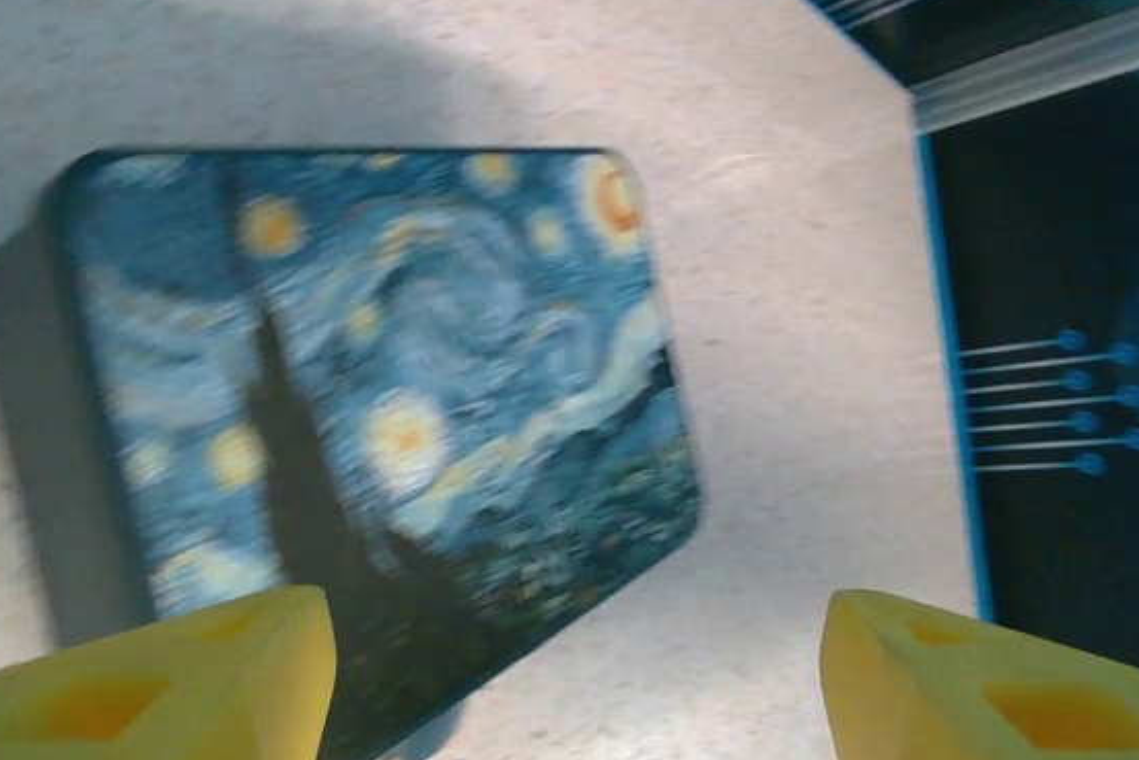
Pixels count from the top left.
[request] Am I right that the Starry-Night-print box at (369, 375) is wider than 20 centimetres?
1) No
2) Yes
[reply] 1
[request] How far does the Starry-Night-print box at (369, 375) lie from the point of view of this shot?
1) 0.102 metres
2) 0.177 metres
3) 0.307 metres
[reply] 2
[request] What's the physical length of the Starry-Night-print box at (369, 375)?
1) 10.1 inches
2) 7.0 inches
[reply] 2
